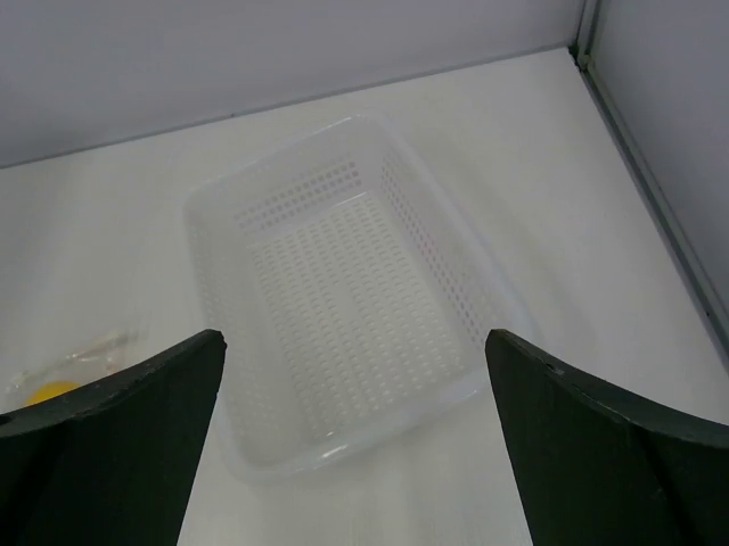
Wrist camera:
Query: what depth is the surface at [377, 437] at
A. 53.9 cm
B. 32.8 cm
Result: B
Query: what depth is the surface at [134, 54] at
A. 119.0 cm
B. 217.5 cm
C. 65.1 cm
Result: C
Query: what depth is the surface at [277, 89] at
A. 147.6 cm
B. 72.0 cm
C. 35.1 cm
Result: B
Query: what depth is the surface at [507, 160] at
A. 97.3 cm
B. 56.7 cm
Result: B
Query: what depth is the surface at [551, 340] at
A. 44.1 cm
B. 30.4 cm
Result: A
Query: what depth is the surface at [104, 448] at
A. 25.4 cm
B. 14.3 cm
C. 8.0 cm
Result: C
